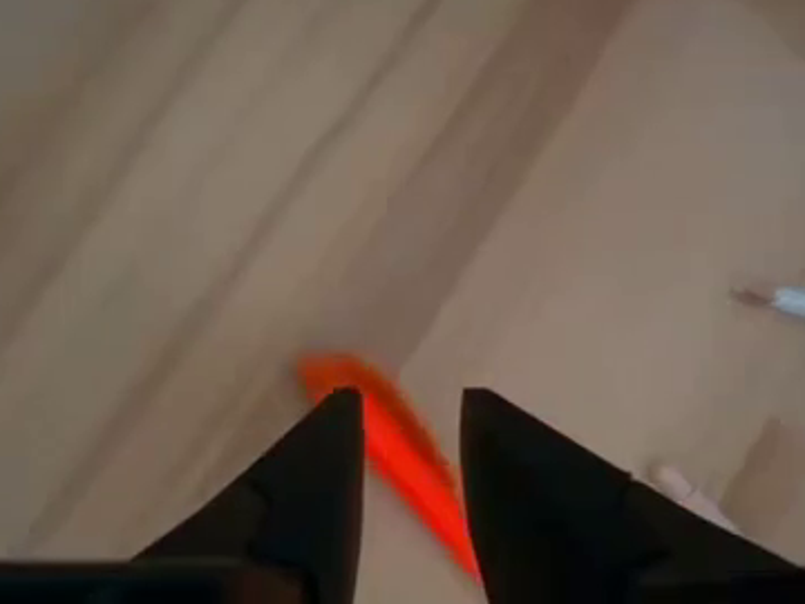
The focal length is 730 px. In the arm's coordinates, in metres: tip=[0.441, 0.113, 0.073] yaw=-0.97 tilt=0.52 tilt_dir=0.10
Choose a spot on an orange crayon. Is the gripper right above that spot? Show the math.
Orange crayon: pixel (405, 468)
Where the gripper would land: (315, 407)
Error right in the picture ≈ 0.023 m
Error up in the picture ≈ -0.016 m
Picture right, in the arm's axes = (cos(yaw), sin(yaw)) = (cos(-0.97), sin(-0.97)) = (0.565, -0.825)
Picture up, in the arm's axes = (-sin(yaw), cos(yaw)) = (0.825, 0.565)
Move = error right · picture right + error up · picture up = 0.023 · (0.565, -0.825) + (-0.016) · (0.825, 0.565) = (0.000, -0.028) m
Goal = tip + move = (0.441, 0.113) + (0.000, -0.028) = (0.441, 0.085) m
Length of the move = √(0.000² + (-0.028)²) = 0.028 m
Lined up (within 0.02 m)? 0.028 ≥ 0.02, so no
